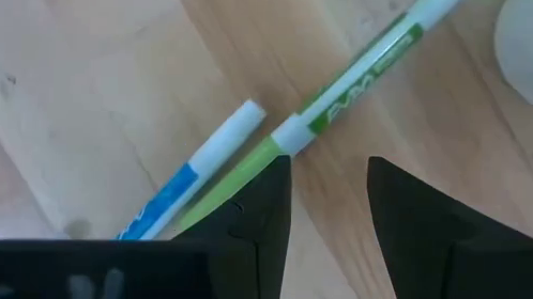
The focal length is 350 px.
<question>how far do the fingers have to go forward to get to the blue marker at (204, 155)</question>
<answer>Looking down the gripper's axis, the fingertips are behind the blue marker at (204, 155) by 11 mm.</answer>
<question>how far do the fingers have to go forward to get to the green marker at (370, 65)</question>
<answer>Looking down the gripper's axis, the fingertips are behind the green marker at (370, 65) by 17 mm.</answer>
<question>side-to-side offset of the blue marker at (204, 155) from fingertips</question>
<answer>For the fingers to line up with the blue marker at (204, 155), the hand should shift 42 mm left.</answer>
